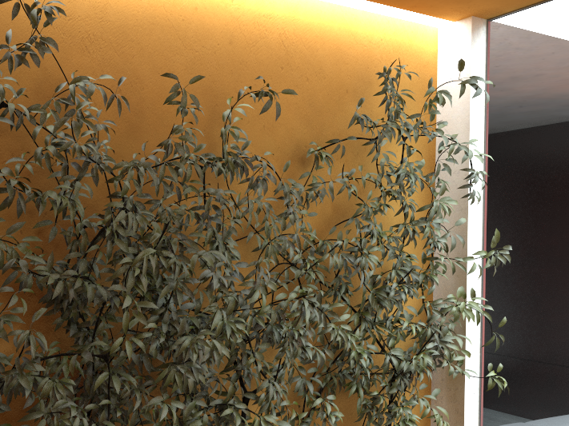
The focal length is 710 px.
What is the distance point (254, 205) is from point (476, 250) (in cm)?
133

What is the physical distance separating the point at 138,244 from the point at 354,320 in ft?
4.02

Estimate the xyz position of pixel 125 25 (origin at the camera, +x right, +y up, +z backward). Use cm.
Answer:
(-71, 84, -317)

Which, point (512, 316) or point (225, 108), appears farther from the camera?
point (512, 316)

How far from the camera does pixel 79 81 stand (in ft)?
9.24

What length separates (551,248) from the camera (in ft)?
23.8

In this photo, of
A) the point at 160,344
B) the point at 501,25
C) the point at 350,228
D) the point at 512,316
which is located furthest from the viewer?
the point at 512,316

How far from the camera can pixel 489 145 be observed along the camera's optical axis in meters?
7.97

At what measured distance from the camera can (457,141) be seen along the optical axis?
3791 millimetres

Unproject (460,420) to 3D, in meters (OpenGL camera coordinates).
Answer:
(0.97, -1.14, -3.94)

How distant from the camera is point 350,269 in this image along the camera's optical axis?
356 centimetres

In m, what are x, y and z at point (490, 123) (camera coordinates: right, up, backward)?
(2.06, 0.89, -7.33)

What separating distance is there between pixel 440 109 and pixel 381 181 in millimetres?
773

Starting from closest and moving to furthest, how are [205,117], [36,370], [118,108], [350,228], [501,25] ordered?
1. [36,370]
2. [118,108]
3. [205,117]
4. [350,228]
5. [501,25]

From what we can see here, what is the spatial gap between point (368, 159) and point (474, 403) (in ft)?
4.83

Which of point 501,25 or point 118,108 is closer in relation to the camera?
point 118,108

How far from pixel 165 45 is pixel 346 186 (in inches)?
42.9

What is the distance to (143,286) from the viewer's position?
9.13ft

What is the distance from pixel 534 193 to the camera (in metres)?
7.45

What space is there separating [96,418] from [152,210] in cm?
95

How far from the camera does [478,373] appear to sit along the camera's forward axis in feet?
13.1

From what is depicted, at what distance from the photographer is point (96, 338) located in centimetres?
285

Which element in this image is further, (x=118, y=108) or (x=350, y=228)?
(x=350, y=228)
